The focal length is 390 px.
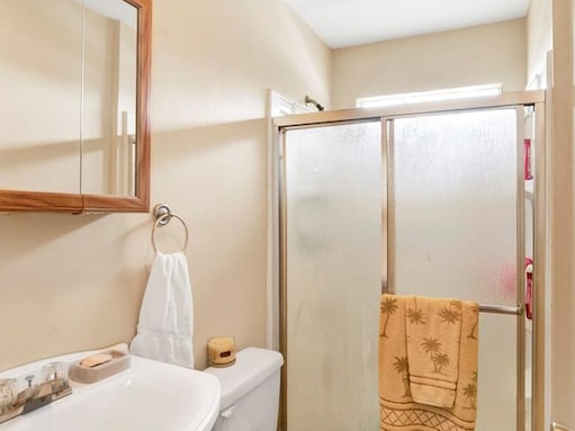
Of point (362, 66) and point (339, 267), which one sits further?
point (362, 66)

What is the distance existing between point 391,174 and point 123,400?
1.37m

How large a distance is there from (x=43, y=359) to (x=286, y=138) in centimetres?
146

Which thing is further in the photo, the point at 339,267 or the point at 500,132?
the point at 339,267

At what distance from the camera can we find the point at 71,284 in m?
1.09

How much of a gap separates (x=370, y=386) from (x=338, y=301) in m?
0.44

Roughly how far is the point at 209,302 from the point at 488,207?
4.08 feet

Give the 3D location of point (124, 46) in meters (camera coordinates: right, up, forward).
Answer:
(-0.48, 0.50, 1.18)

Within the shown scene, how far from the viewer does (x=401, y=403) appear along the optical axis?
160 cm

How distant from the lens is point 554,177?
4.78 feet

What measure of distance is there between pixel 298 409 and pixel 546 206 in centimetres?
155

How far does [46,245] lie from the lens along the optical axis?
1.03 m

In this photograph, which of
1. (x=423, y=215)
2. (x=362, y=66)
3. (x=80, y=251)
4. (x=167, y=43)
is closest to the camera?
(x=80, y=251)

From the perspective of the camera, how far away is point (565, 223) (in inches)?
56.1

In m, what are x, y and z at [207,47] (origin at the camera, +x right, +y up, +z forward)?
(-0.33, 0.69, 1.62)

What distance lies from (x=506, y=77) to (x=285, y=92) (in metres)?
1.45

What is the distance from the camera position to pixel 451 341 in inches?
60.5

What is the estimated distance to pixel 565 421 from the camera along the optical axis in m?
1.41

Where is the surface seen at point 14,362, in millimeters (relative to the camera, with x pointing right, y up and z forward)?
(-657, -355, 967)

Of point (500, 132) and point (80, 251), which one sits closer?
point (80, 251)

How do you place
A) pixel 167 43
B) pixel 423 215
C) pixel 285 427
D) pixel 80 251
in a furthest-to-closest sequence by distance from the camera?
pixel 285 427, pixel 423 215, pixel 167 43, pixel 80 251

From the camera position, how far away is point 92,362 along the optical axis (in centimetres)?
103

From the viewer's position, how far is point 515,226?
157 centimetres
